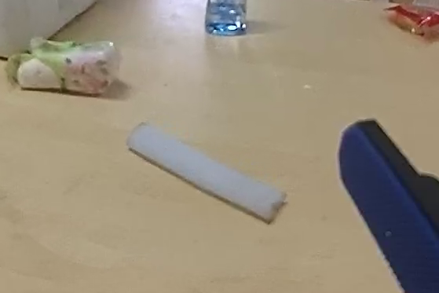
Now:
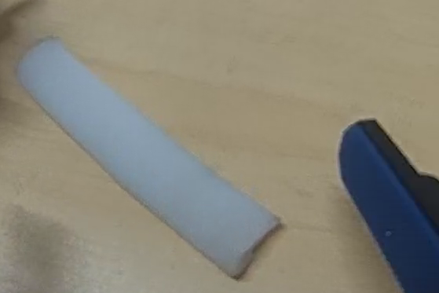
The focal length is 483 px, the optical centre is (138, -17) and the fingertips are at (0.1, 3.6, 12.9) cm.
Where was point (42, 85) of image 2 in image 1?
[144, 146]
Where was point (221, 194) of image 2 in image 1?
[255, 186]
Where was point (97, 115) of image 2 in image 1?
[183, 157]
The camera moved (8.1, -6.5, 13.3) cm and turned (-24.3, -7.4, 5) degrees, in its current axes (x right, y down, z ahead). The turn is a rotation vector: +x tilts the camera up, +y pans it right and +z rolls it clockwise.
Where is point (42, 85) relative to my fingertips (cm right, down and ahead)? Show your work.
In image 1: (144, 146)
Lens distortion: small
Without the rotation = (144, 146) rotated by (24.3, 7.4, -5) degrees = (211, -68)
Shift in x = 211 - 42 = 169 px
Pixels from centre = 211 - 138 = 73 px
Depth = (focal length × move right - pixels from centre × move ahead) / shift = (483 × 8.1 - 73 × 13.3) / 169 = (3912.3 - 970.9) / 169 = 2941.4 / 169 = 17.4 cm
Right of the camera ≈ -3.6 cm
Down from the camera ≈ 3.8 cm
Offset = (right, down, depth) - fingertips = (-3.6, 3.8, 17.4) - (0.1, 3.6, 12.9) = (-3.7, 0.2, 4.5) cm
Is that point where the fingertips would close? no
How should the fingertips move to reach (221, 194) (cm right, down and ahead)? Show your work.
In image 1: (255, 186)
Lens distortion: large, but it has little effect on this depth
Without the rotation = (255, 186) rotated by (24.3, 7.4, -5) degrees = (321, -39)
Shift in y = -39 - 194 = -233 px
Pixels from centre = -39 - (-17) = -22 px
Depth = (focal length × move down - pixels from centre × move ahead) / shift = (483 × (-6.5) - (-22) × 13.3) / (-233) = (-3139.5 - (-292.6)) / (-233) = -2846.9 / (-233) = 12.2 cm
Right of the camera ≈ 2.3 cm
Down from the camera ≈ 5.8 cm
Offset = (right, down, depth) - fingertips = (2.3, 5.8, 12.2) - (0.1, 3.6, 12.9) = (2.2, 2.2, -0.7) cm
Is that point where the fingertips would close? no
